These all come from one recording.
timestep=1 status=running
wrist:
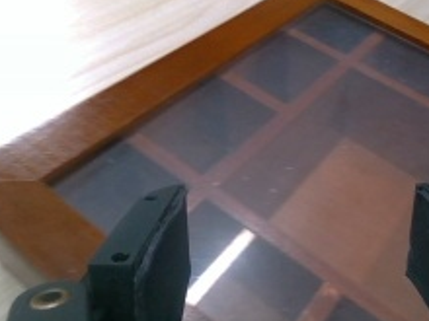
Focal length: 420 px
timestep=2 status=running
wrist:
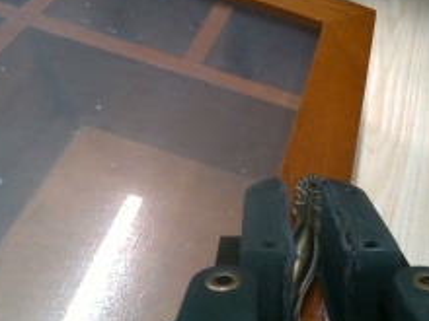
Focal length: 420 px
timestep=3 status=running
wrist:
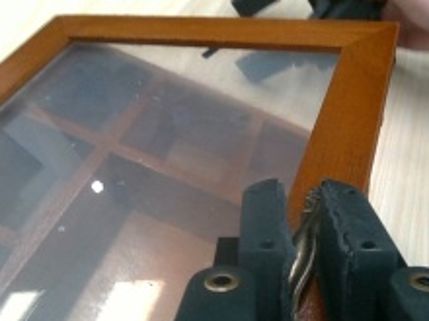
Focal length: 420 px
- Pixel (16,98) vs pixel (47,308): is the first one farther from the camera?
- yes
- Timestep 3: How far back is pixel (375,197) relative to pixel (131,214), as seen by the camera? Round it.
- 0.13 m
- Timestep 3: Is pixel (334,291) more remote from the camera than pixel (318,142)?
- no
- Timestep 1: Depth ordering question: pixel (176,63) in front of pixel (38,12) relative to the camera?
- yes
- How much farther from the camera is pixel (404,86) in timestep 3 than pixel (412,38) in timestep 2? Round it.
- 0.10 m
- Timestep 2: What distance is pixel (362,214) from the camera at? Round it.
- 0.09 m
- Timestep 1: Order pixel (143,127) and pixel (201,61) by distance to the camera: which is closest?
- pixel (143,127)
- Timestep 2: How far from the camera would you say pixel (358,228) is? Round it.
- 0.08 m
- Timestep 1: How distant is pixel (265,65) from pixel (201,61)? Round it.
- 0.04 m
